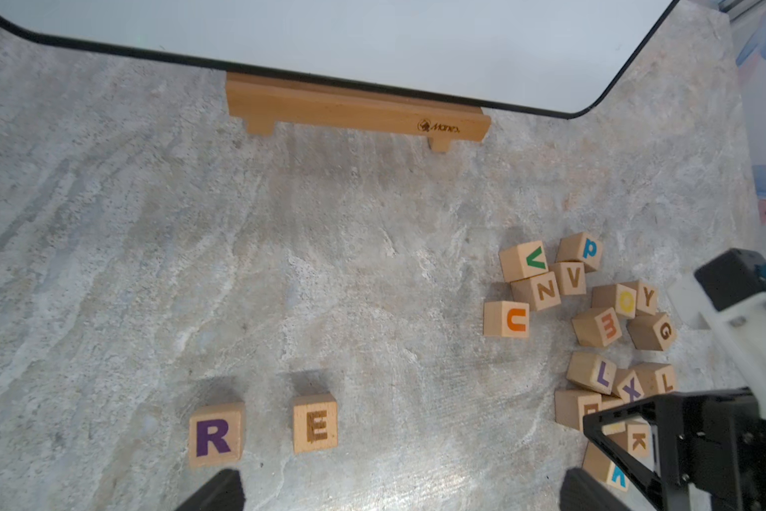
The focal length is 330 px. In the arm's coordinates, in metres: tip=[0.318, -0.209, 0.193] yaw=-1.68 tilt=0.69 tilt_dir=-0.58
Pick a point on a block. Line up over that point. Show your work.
Block: at (216, 424)
Spot straight below the gripper: (327, 395)
Gap right in the image ≈ -0.069 m
Gap up in the image ≈ -0.012 m
Image right, in the arm's axes = (cos(yaw), sin(yaw)) = (cos(-1.68), sin(-1.68)) = (-0.109, -0.994)
Image up, in the arm's axes = (-sin(yaw), cos(yaw)) = (0.994, -0.109)
Move = gap right × image right + gap up × image up = -0.069 × (-0.109, -0.994) + (-0.012) × (0.994, -0.109) = (-0.004, 0.070) m
Goal = tip + move = (0.318, -0.209) + (-0.004, 0.070) = (0.314, -0.139) m
Distance to move = √((-0.004)² + 0.070²) = 0.070 m
Lined up to begin with (within 0.02 m)? 0.070 ≥ 0.02, so no
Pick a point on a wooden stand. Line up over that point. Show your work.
Wooden stand: at (266, 102)
Spot straight below the gripper: (327, 395)
Gap right in the image ≈ -0.048 m
Gap up in the image ≈ 0.180 m
Image right, in the arm's axes = (cos(yaw), sin(yaw)) = (cos(-1.68), sin(-1.68)) = (-0.109, -0.994)
Image up, in the arm's axes = (-sin(yaw), cos(yaw)) = (0.994, -0.109)
Move = gap right × image right + gap up × image up = -0.048 × (-0.109, -0.994) + 0.180 × (0.994, -0.109) = (0.184, 0.028) m
Goal = tip + move = (0.318, -0.209) + (0.184, 0.028) = (0.502, -0.181) m
Distance to move = √(0.184² + 0.028²) = 0.186 m
Lined up to begin with (within 0.02 m)? 0.186 ≥ 0.02, so no
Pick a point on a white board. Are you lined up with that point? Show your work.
White board: at (512, 47)
Spot straight below the gripper: (327, 395)
Gap right in the image ≈ 0.116 m
Gap up in the image ≈ 0.234 m
Image right, in the arm's axes = (cos(yaw), sin(yaw)) = (cos(-1.68), sin(-1.68)) = (-0.109, -0.994)
Image up, in the arm's axes = (-sin(yaw), cos(yaw)) = (0.994, -0.109)
Move = gap right × image right + gap up × image up = 0.116 × (-0.109, -0.994) + 0.234 × (0.994, -0.109) = (0.220, -0.141) m
Goal = tip + move = (0.318, -0.209) + (0.220, -0.141) = (0.538, -0.350) m
Distance to move = √(0.220² + (-0.141)²) = 0.261 m
Lined up (within 0.02 m)? 0.261 ≥ 0.02, so no
